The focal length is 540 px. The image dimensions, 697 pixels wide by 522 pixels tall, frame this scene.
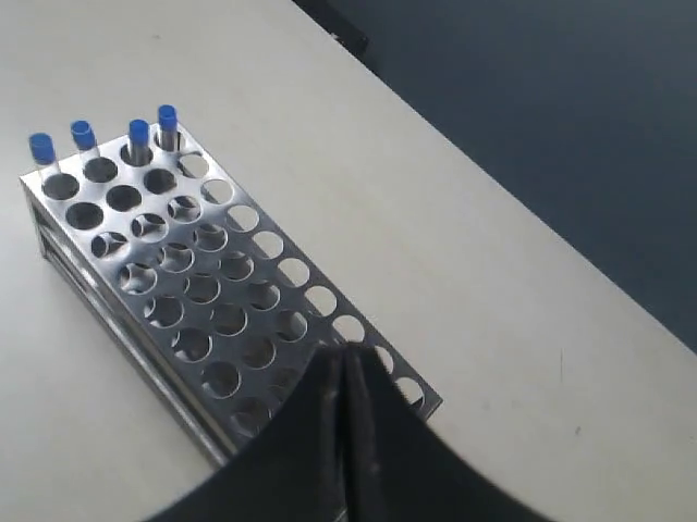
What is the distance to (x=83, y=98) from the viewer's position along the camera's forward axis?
0.491 m

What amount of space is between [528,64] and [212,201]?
62.5cm

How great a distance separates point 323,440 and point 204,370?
0.234 metres

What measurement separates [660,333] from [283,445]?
1.879 feet

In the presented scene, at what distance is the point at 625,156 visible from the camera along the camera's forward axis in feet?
2.497

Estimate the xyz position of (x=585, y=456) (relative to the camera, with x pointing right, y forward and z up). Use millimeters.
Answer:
(192, 438, -177)

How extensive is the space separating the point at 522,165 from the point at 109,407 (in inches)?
28.92

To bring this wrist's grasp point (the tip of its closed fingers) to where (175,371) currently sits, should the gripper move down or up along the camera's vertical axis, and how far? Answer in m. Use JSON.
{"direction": "down", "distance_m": 0.040}

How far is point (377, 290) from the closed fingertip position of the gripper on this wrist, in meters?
0.351

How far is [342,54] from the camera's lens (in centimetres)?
65.1

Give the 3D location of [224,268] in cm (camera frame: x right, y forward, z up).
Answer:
(-7.9, 34.7, -1.9)

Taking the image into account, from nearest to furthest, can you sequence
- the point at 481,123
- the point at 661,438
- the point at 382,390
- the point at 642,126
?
the point at 382,390, the point at 661,438, the point at 642,126, the point at 481,123

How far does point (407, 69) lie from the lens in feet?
3.252

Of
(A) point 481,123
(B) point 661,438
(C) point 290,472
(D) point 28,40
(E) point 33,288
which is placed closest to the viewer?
(C) point 290,472

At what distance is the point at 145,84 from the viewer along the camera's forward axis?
0.524 m

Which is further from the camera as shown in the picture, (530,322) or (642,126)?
(642,126)

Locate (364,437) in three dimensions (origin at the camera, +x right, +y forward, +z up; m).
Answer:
(0.003, 0.080, -0.030)

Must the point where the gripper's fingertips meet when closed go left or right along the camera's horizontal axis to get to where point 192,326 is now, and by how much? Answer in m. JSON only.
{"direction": "left", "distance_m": 0.088}

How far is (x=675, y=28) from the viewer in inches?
25.98

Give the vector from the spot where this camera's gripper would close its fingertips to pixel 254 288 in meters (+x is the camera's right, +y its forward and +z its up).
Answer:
(-0.058, 0.218, 0.000)

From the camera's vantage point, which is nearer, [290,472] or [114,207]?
[290,472]

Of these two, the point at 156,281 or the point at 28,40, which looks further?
the point at 28,40

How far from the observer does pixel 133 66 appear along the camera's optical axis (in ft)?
1.746

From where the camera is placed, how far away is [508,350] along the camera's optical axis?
18.68 inches

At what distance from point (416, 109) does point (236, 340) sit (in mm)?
792

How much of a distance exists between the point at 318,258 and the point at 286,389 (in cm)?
17.6

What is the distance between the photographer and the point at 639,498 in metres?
0.430
